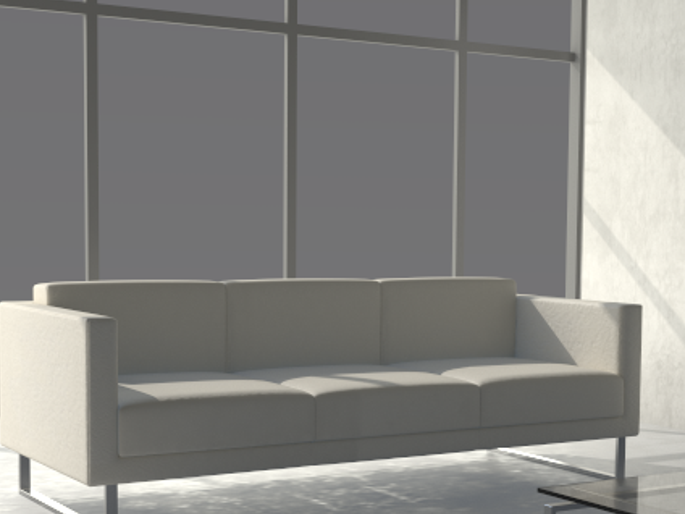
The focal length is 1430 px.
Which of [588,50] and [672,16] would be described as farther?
[588,50]

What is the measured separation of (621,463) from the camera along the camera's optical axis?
15.3 feet

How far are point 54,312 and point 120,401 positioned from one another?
1.11 ft

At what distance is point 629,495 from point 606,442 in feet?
6.95

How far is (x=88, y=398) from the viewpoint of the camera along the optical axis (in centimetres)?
378

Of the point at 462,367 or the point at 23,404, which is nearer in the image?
the point at 23,404

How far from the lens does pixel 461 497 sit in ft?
14.5

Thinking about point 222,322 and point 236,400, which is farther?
point 222,322

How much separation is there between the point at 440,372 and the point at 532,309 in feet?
2.05

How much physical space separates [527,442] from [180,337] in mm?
1133

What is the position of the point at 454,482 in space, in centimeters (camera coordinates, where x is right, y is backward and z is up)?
(37, -467, -74)

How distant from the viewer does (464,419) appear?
432 centimetres

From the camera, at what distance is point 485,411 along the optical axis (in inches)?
172

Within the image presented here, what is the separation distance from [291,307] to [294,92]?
2364mm

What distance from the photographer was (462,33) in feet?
24.0

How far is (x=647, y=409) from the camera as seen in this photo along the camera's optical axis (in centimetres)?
606

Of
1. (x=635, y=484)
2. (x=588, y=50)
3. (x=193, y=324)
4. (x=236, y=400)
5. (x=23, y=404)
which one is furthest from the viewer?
(x=588, y=50)

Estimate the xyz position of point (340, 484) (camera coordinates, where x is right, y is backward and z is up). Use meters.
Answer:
(-0.01, -4.64, -0.74)

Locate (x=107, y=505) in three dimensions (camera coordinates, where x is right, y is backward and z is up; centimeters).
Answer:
(-62, -382, -65)

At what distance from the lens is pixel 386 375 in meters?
4.39

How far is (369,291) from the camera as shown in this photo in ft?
15.9

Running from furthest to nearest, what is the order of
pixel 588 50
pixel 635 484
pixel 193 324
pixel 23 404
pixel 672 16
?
pixel 588 50, pixel 672 16, pixel 193 324, pixel 23 404, pixel 635 484

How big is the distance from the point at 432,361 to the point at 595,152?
1903mm
